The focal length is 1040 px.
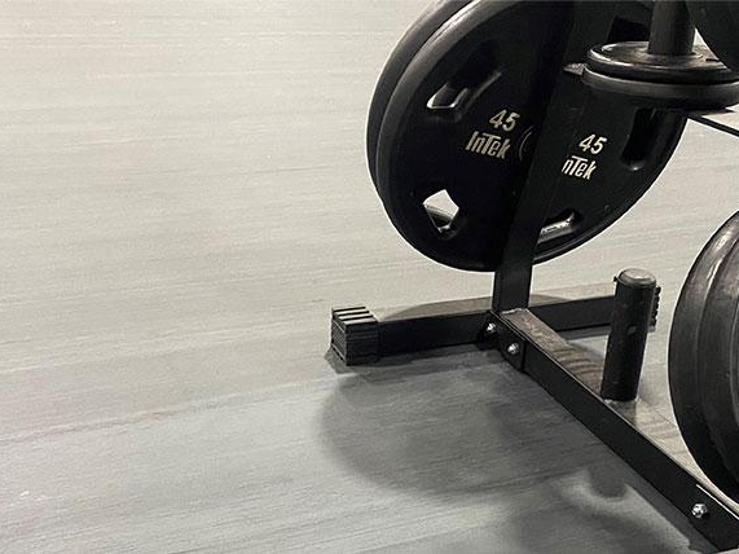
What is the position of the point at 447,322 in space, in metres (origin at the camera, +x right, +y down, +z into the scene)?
(0.11, 0.06, 1.41)

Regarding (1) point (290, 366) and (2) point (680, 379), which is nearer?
(2) point (680, 379)

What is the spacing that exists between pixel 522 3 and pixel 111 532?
69 cm

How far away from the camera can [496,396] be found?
1.31m

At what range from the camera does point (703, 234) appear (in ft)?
6.27

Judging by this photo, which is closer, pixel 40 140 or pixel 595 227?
pixel 595 227

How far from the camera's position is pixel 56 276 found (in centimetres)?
160

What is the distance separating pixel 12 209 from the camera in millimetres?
1845

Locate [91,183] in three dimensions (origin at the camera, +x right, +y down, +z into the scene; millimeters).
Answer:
(-524, -177, 1985)

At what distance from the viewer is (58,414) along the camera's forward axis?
124cm

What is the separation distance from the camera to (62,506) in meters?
1.08

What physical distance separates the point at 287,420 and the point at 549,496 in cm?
33

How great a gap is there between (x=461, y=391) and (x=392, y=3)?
332 cm

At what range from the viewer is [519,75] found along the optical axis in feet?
3.93

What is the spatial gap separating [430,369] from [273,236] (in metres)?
0.52

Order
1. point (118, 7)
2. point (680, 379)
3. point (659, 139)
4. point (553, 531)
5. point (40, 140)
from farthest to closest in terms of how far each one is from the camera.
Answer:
point (118, 7)
point (40, 140)
point (659, 139)
point (553, 531)
point (680, 379)

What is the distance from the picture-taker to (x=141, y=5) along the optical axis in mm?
3805

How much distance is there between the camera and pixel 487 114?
4.02 ft

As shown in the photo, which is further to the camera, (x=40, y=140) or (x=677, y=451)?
(x=40, y=140)

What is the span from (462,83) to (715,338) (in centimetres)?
52

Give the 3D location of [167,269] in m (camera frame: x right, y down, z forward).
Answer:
(-0.31, -0.01, 1.64)

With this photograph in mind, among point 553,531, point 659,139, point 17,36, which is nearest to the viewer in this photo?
point 553,531

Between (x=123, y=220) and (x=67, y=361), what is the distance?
505mm
